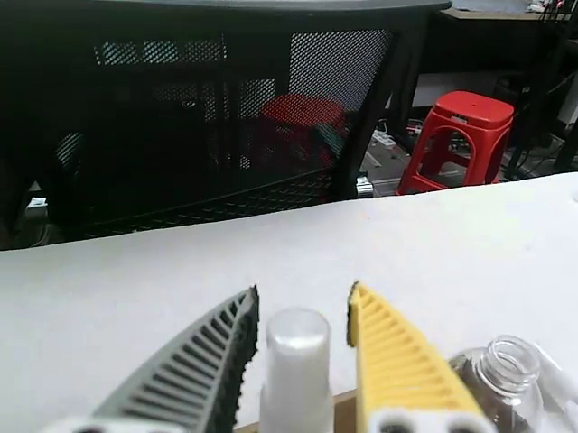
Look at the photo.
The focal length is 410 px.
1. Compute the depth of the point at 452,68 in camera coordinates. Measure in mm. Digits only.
2133
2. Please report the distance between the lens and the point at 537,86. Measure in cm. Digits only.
204.8
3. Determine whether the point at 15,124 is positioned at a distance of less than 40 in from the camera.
yes
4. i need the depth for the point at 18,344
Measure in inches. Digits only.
11.5
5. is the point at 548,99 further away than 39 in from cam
yes
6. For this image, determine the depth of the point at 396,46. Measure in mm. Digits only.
446
